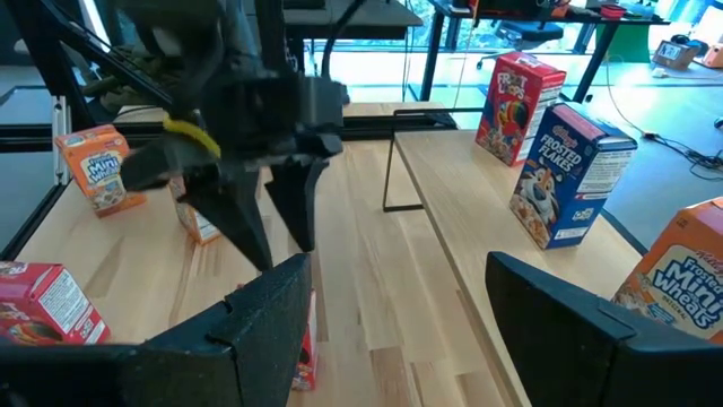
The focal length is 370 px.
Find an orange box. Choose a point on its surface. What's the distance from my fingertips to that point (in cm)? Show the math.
Where the fingertips would meet: at (404, 265), depth ≈ 10.9 cm
Orange box: at (94, 147), depth ≈ 50.6 cm
Ahead = object depth - fingertip depth = 50.6 - 10.9 = 39.7 cm
Right of the fingertips ≈ -39.5 cm
Down from the fingertips ≈ -9.7 cm
Total distance = sqrt(ahead^2 + right^2 + down^2) = sqrt(39.7^2 + (-39.5)^2 + (-9.7)^2) = 56.8 cm
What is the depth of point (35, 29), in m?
0.559
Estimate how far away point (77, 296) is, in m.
0.363
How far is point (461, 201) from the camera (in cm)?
41.9
